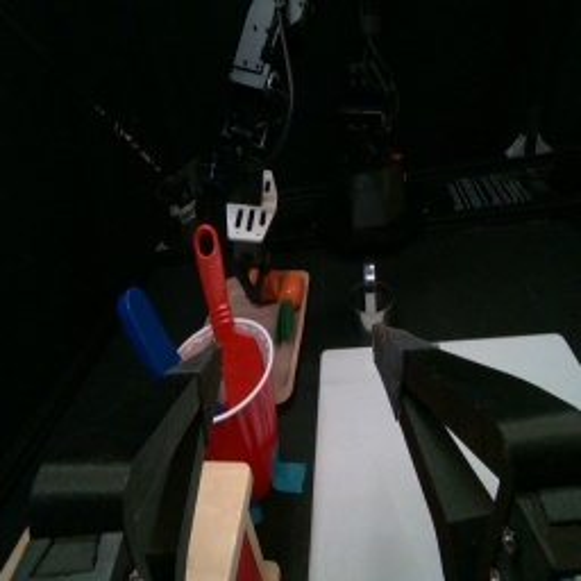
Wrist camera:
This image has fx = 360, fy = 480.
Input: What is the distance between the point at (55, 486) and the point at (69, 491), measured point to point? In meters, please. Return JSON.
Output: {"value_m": 0.003}
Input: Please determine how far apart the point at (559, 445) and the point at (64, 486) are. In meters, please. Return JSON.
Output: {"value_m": 0.100}
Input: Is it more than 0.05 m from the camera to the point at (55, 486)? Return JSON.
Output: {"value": true}
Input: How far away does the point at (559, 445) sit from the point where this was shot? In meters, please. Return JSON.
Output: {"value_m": 0.072}
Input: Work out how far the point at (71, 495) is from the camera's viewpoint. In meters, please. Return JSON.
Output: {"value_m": 0.069}
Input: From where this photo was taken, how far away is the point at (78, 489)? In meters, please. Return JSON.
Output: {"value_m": 0.069}
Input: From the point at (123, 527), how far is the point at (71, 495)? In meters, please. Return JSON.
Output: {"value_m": 0.011}
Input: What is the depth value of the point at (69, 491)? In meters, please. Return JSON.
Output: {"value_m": 0.069}
